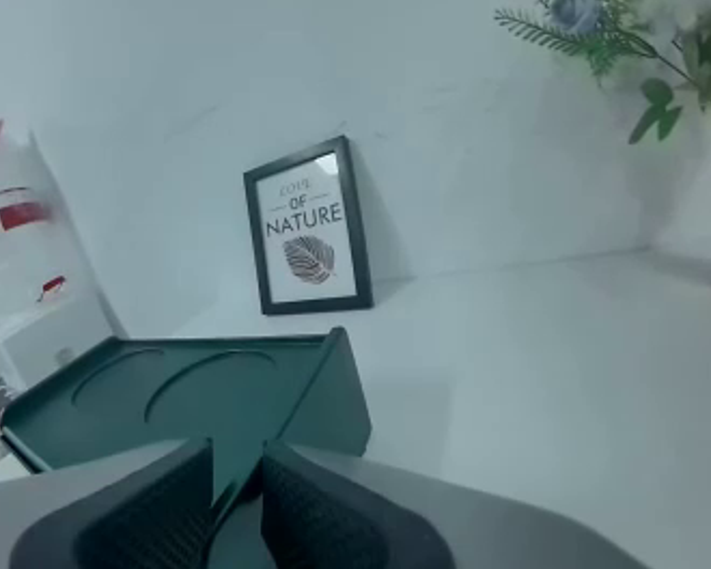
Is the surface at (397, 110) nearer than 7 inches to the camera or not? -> Nope
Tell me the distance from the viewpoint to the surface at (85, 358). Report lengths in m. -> 0.219 meters
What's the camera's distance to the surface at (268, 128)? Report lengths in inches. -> 15.7 inches
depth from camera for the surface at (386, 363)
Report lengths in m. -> 0.289 meters
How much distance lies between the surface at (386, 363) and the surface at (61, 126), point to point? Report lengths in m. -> 0.813 meters
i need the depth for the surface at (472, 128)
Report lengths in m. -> 0.348 meters
